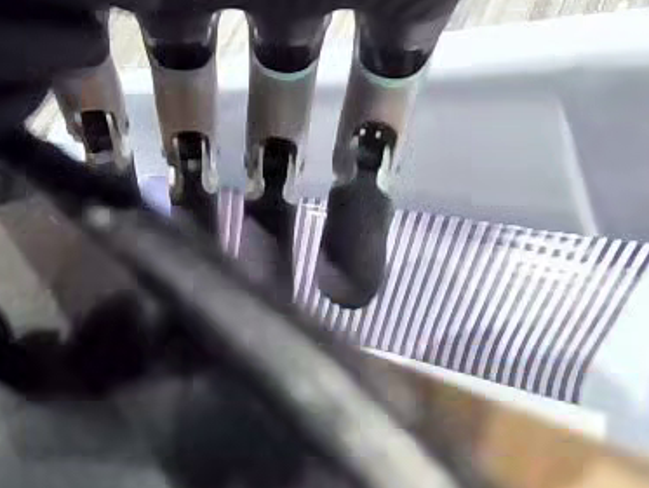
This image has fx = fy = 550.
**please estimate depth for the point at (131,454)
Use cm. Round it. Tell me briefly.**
About 8cm from the camera.

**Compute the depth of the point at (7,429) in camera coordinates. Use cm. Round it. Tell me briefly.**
Maybe 9cm.

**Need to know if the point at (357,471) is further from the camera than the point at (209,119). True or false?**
false

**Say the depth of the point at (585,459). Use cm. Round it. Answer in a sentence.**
It's about 7cm away.

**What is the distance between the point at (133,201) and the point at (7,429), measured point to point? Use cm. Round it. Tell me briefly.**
Best guess: 4cm.

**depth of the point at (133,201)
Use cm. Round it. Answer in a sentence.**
The depth is 9cm.

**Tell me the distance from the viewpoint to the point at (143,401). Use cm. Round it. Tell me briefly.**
Depth: 9cm.

